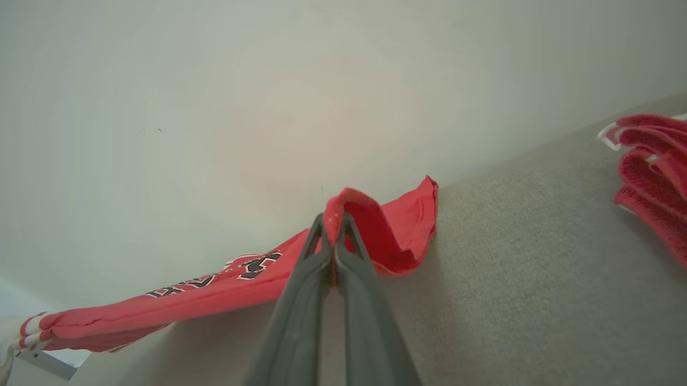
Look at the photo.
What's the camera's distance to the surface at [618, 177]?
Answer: 19.8 centimeters
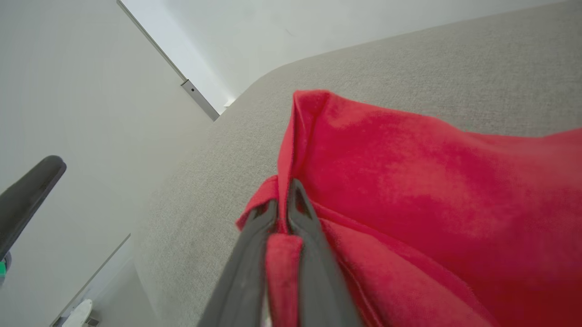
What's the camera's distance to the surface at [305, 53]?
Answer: 63.4 centimeters
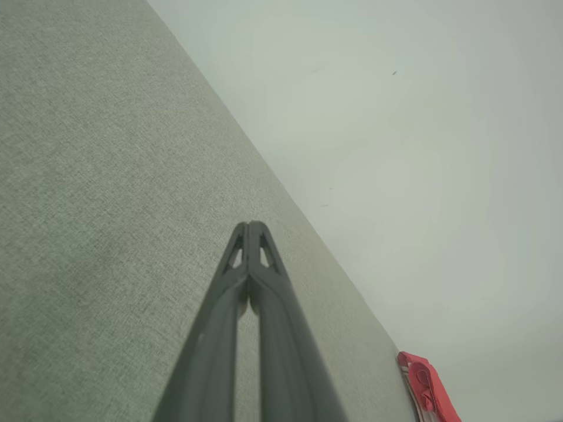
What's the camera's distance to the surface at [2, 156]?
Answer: 13.6 centimeters
